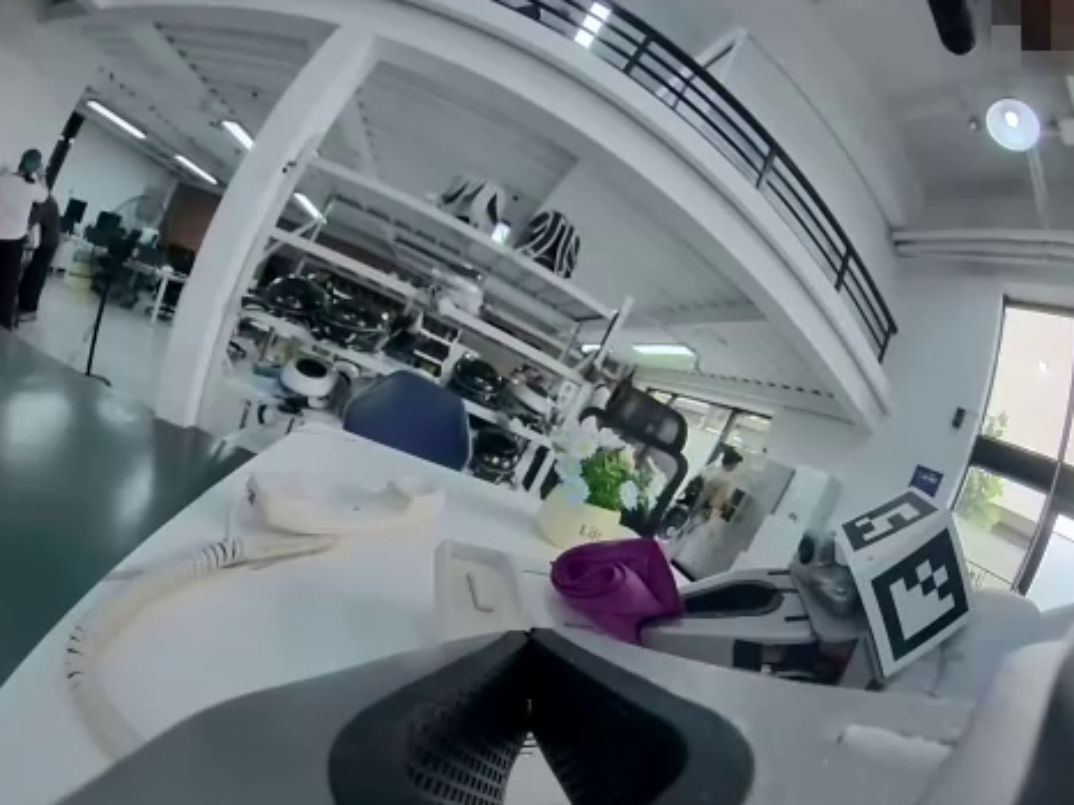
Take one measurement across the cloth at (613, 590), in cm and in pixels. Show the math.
True size ≈ 7.1 cm
Endpoints: (575, 610), (668, 563)
Size in the image = √((668 - 575)² + (610 - 563)²) = 104 px
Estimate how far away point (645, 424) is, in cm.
130.0
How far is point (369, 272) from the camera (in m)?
1.52
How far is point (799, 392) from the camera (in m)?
3.54
